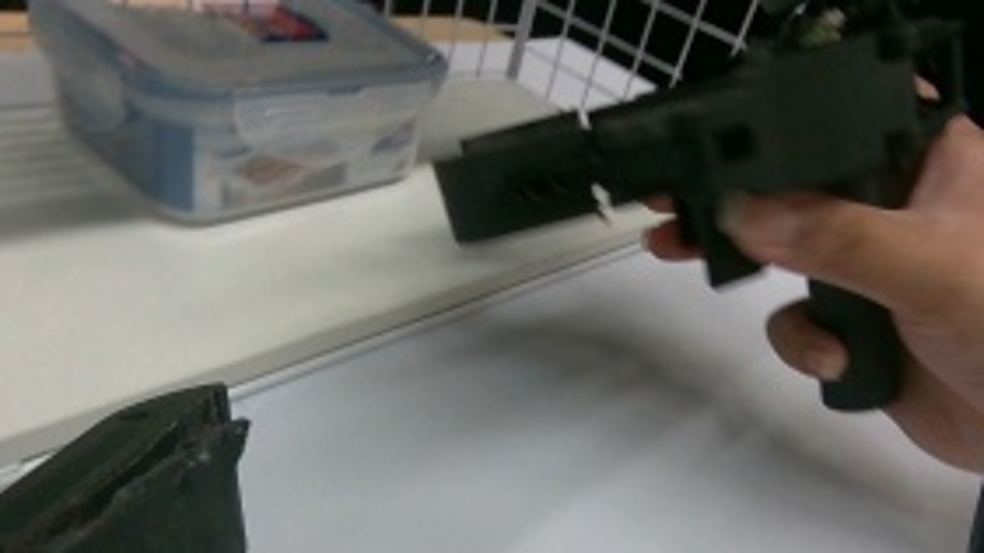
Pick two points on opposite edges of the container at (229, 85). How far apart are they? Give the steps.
Physical span ≈ 12.7 cm
Edge pixels: (57, 98), (432, 98)
Span in pixels = 432 - 57 = 375 px
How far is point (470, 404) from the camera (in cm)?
24.9
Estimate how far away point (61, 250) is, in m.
0.23
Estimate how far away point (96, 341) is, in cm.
20.3
